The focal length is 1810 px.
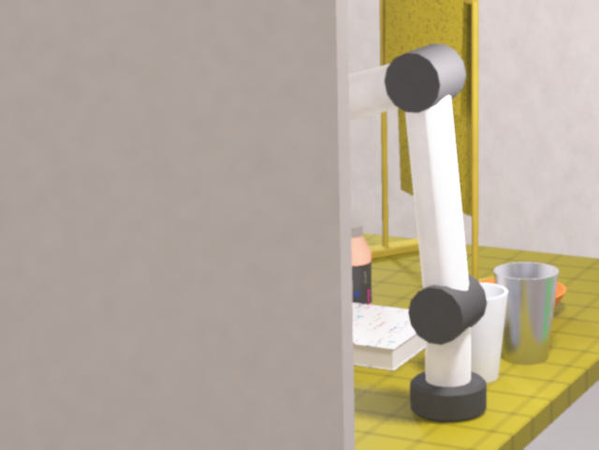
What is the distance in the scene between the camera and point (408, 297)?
236.3 cm

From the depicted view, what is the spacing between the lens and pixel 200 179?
1.50m

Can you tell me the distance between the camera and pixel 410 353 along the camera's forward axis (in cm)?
212.4

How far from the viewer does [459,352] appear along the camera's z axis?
1.91m

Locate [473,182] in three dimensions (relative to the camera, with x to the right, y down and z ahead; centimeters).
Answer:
(22.5, -5.5, 234.4)

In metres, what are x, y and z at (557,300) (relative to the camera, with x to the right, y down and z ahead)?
(0.319, 0.093, 2.241)

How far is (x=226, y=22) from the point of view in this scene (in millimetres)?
1451

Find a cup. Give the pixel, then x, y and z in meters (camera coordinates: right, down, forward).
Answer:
(527, 310), at (0.260, 0.098, 2.064)

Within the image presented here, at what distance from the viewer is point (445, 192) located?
1872 mm

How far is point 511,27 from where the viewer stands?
4729mm

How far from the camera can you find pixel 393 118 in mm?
5116

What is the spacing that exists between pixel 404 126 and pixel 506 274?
44.2 cm

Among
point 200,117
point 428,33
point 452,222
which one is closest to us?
point 200,117

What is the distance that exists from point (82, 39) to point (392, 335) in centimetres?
72.6

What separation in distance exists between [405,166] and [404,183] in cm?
2.6

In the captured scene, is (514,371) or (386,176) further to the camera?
(386,176)

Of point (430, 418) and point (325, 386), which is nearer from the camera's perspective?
point (325, 386)

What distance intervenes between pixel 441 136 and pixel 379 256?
2.317 ft
